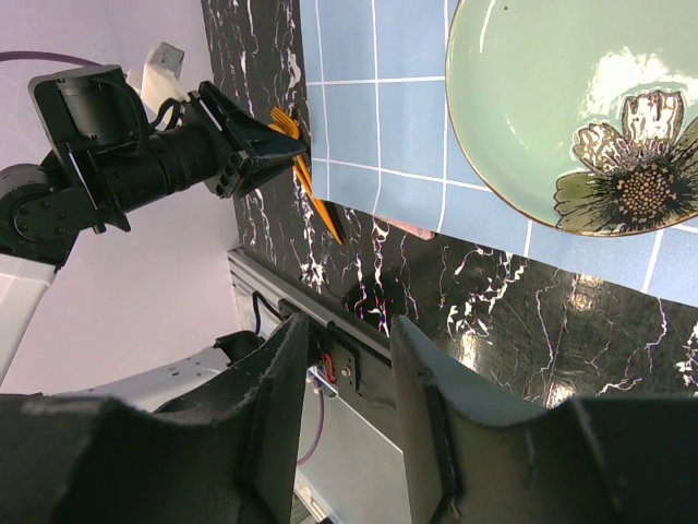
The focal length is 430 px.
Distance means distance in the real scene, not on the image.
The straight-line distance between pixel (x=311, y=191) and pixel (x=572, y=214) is 32 centimetres.
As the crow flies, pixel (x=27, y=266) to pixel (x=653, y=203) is 44 centimetres.
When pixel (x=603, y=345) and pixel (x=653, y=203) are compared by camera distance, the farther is pixel (x=603, y=345).
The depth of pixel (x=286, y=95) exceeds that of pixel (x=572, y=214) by 25 centimetres.
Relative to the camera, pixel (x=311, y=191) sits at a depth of 52 centimetres.
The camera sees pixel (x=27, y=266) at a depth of 34 centimetres.
